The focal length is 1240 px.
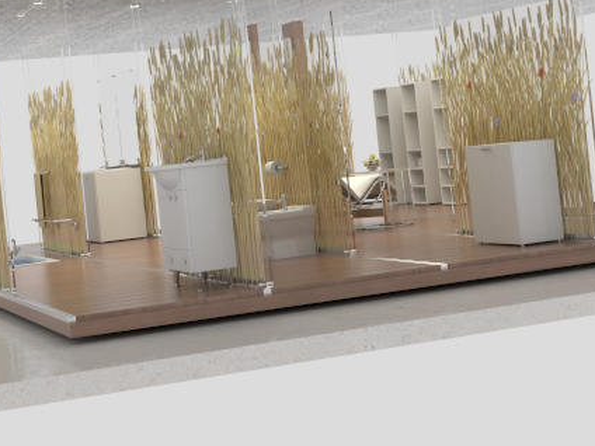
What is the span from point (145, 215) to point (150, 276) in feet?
15.7

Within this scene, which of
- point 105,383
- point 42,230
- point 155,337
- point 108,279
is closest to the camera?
point 105,383

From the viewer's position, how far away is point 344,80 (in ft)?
48.4

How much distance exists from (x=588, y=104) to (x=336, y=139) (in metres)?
1.87

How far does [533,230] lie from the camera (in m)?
8.99

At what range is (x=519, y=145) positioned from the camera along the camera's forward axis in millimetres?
8936

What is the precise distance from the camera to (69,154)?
11.8 meters

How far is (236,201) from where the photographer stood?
794cm

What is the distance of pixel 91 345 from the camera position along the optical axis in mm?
7161

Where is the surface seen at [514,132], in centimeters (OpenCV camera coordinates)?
(161, -68, 948)

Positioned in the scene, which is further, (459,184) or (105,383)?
(459,184)

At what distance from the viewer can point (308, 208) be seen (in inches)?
386

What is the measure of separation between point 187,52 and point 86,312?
6.74 feet

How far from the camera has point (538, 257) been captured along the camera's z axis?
8.50 metres

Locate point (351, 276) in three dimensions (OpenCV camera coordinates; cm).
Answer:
(34, 34, 802)

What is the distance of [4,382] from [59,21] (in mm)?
6171

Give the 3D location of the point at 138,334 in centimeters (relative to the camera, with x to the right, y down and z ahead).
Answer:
(-95, 67, 746)

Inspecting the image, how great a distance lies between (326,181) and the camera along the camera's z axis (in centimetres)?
961

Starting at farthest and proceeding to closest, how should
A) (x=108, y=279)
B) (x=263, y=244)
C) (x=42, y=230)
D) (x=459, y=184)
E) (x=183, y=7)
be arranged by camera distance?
(x=42, y=230), (x=459, y=184), (x=108, y=279), (x=183, y=7), (x=263, y=244)

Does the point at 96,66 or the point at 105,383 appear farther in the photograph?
the point at 96,66

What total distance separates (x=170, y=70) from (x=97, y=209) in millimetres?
5162

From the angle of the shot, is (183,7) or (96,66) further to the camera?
(96,66)

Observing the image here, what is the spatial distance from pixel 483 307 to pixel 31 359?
2.58 metres
